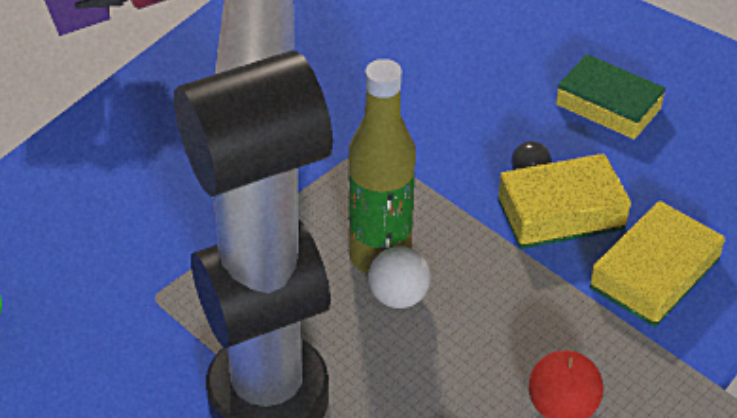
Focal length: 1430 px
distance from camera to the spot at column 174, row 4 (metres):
2.88
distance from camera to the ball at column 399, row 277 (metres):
1.29
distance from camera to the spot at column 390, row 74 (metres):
1.21
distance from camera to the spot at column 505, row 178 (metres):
1.39
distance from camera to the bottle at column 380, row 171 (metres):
1.26
